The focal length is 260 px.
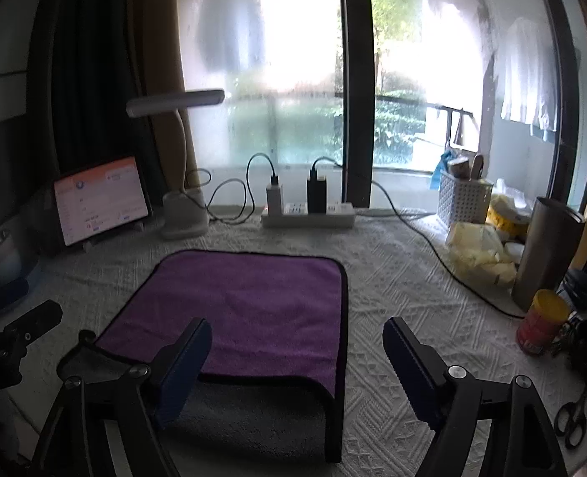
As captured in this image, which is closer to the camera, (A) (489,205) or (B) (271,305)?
(B) (271,305)

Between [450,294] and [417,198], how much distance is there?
0.472m

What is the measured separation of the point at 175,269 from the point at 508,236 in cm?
63.3

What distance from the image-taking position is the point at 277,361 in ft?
0.761

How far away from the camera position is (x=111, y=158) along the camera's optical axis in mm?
492

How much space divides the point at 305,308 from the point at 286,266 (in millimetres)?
97

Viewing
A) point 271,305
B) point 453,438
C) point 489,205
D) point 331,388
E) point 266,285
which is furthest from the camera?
point 489,205

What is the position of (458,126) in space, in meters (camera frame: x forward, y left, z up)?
(0.586, -0.478, 0.334)

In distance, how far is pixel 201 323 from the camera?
0.333 ft

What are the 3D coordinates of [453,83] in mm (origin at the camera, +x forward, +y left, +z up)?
(521, -445, 445)

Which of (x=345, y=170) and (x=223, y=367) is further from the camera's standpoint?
(x=345, y=170)

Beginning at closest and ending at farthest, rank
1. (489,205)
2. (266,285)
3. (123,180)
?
(266,285)
(489,205)
(123,180)

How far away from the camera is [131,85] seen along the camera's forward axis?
42.7 cm

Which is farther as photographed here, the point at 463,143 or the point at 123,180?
the point at 463,143

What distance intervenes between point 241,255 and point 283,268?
81mm

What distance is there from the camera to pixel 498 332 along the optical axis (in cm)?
22.6

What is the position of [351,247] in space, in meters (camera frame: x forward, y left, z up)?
(0.439, -0.101, -0.016)

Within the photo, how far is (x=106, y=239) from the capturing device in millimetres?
487

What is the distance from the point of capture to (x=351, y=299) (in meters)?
0.318

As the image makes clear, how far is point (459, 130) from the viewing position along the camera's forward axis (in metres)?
0.592

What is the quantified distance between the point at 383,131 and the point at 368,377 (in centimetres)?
60.4

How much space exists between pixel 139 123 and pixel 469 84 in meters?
0.893

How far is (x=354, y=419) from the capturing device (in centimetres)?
17.3
